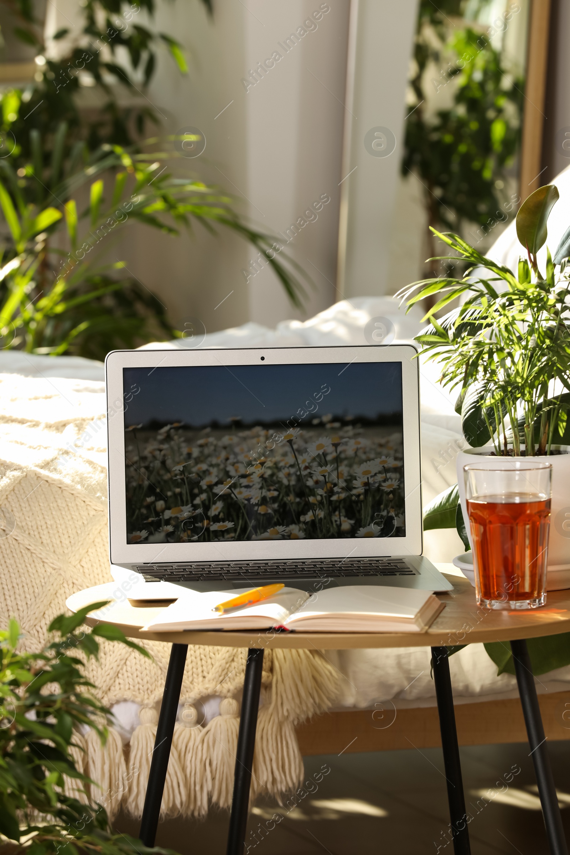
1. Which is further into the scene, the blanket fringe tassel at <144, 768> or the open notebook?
The blanket fringe tassel.
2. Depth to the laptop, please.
4.6 feet.
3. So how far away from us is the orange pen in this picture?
4.0 feet.
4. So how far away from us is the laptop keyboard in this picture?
4.5 feet.
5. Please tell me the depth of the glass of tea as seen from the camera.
4.0 feet.
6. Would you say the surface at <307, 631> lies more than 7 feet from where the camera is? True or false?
False.
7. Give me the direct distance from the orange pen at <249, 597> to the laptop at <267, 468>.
0.8 feet.
